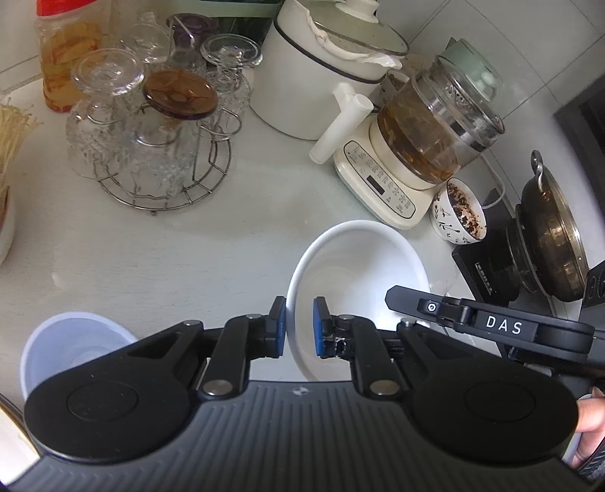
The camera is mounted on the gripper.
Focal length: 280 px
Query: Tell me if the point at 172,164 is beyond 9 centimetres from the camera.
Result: yes
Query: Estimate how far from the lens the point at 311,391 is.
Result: 5.9 centimetres
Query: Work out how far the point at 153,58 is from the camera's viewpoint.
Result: 17.9 centimetres
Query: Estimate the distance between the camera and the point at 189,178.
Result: 28.4 centimetres
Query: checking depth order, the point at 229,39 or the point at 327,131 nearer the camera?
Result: the point at 229,39
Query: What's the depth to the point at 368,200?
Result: 36.2 centimetres
